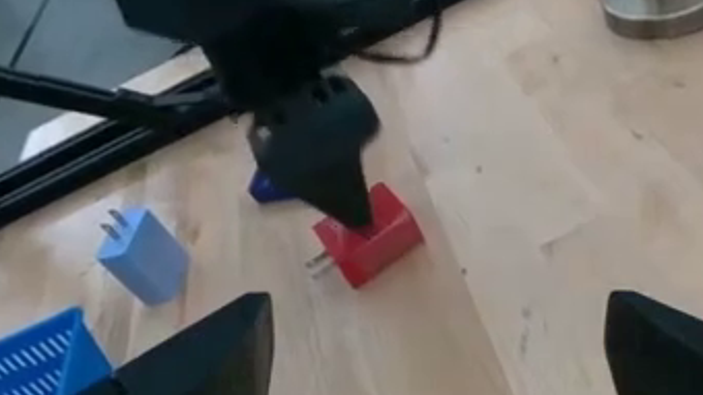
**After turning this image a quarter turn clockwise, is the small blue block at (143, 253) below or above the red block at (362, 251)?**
above

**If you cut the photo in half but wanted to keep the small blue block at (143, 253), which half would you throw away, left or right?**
right

